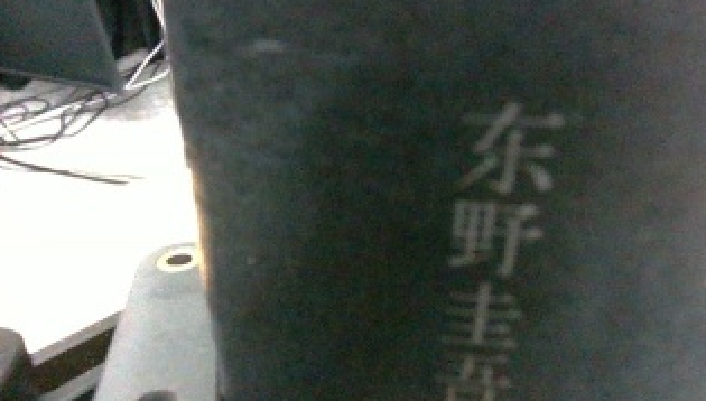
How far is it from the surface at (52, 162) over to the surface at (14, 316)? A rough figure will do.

1.3 meters

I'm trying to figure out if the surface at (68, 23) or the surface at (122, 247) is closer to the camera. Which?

The surface at (122, 247)

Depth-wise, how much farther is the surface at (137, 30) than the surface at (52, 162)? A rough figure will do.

0.4 meters

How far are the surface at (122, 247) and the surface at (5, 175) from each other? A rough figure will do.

1.3 meters

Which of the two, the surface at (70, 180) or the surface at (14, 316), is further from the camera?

The surface at (70, 180)

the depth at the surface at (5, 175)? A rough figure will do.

1.3 meters

